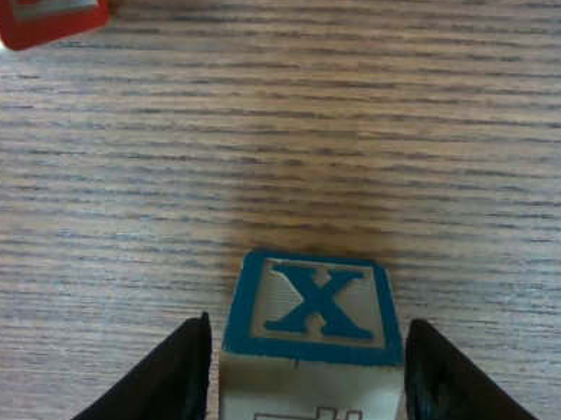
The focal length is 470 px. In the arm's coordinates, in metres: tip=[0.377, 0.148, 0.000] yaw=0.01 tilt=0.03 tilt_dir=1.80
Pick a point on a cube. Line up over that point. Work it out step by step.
Cube: pixel (309, 360)
Where the gripper would land: (306, 341)
Gap right in the picture ≈ 0.000 m
Gap up in the picture ≈ 0.013 m (as if seen from straight overhead; perspective puts the point's pixel below the landing spot)
Picture right, in the arm's axes = (cos(yaw), sin(yaw)) = (cos(0.01), sin(0.01)) = (1.000, 0.010)
Picture up, in the arm's axes = (-sin(yaw), cos(yaw)) = (-0.010, 1.000)
Move = gap right × picture right + gap up × picture up = 0.000 × (1.000, 0.010) + 0.013 × (-0.010, 1.000) = (0.000, 0.013) m
Goal = tip + move = (0.377, 0.148) + (0.000, 0.013) = (0.377, 0.161) m
Distance to move = √(0.000² + 0.013²) = 0.013 m
Lined up to begin with (within 0.02 m)? 0.013 < 0.02, so yes
